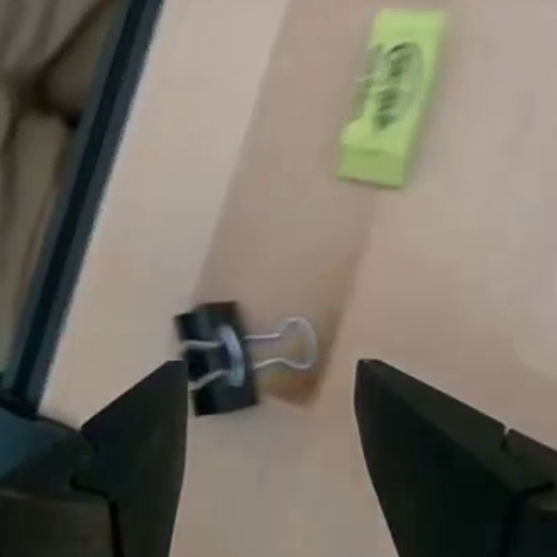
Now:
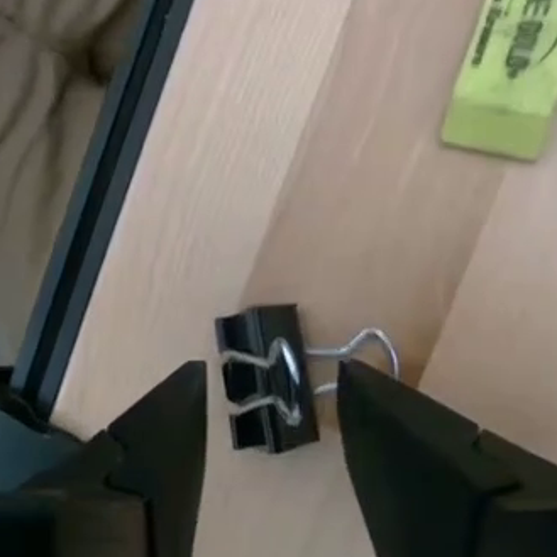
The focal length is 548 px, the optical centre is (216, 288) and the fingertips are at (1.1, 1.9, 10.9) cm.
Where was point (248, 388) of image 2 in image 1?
[203, 368]
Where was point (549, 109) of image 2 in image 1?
[408, 151]
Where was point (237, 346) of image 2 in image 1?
[192, 336]
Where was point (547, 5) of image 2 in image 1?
[402, 79]
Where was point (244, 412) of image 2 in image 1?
[201, 387]
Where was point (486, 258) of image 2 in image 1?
[373, 257]
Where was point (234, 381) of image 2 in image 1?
[192, 364]
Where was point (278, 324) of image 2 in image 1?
[222, 317]
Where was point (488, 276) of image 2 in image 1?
[375, 270]
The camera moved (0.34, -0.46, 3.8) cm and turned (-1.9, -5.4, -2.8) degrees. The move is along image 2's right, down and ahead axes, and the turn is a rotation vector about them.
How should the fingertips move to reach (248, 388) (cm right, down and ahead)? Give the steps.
Match in image 1: (203, 368)
Lens distortion: small
Without the rotation = (203, 368) rotated by (1.9, 5.4, 2.8) degrees = (251, 350)
Parallax in y = 350 - 388 = -38 px
Pixels from centre = 350 - 288 = 62 px
Depth = (focal length * move down - pixels from centre * move ahead) / parallax = (548 * (-0.46) - 62 * 3.8) / (-38) = (-252.08 - 235.6) / (-38) = -487.68 / (-38) = 12.8 cm
Right of the camera = (x - centre x) * depth / focal length = (248 - 216) * 12.8 / 548 = 0.7 cm
Down from the camera = (y - centre y) * depth / focal length = (388 - 288) * 12.8 / 548 = 2.3 cm
Offset = (right, down, depth) - fingertips = (0.7, 2.3, 12.8) - (1.1, 1.9, 10.9) = (-0.4, 0.4, 1.9) cm
Between the fingers? no
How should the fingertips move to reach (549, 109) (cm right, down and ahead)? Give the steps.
Match in image 1: (408, 151)
Lens distortion: small
Without the rotation = (408, 151) rotated by (1.9, 5.4, 2.8) degrees = (478, 137)
Parallax in x = 478 - 549 = -71 px
Pixels from centre = 478 - 216 = 262 px
Depth = (focal length * move right - pixels from centre * move ahead) / parallax = (548 * 0.34 - 262 * 3.8) / (-71) = (186.32 - 995.6) / (-71) = -809.28 / (-71) = 11.4 cm
Right of the camera = (x - centre x) * depth / focal length = (549 - 216) * 11.4 / 548 = 6.9 cm
Down from the camera = (y - centre y) * depth / focal length = (109 - 288) * 11.4 / 548 = -3.7 cm
Offset = (right, down, depth) - fingertips = (6.9, -3.7, 11.4) - (1.1, 1.9, 10.9) = (5.8, -5.6, 0.5) cm
Between the fingers? no
